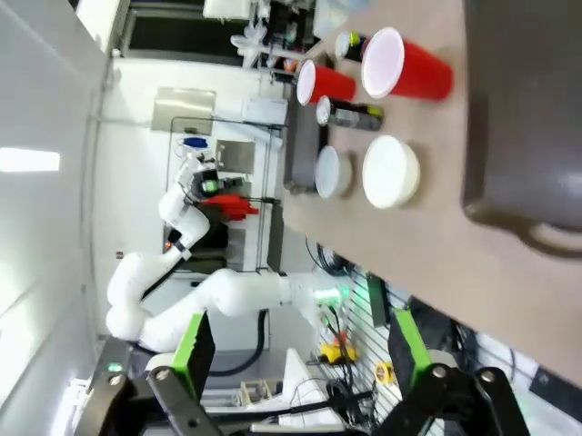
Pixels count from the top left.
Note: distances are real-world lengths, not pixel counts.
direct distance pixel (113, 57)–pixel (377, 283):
4.37 metres
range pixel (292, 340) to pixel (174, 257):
2.73 metres
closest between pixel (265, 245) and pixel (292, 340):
pixel (292, 340)
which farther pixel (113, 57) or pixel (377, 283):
pixel (113, 57)
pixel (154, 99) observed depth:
3.74 metres
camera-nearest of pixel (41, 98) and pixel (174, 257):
pixel (174, 257)
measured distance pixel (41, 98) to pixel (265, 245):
3.32 metres
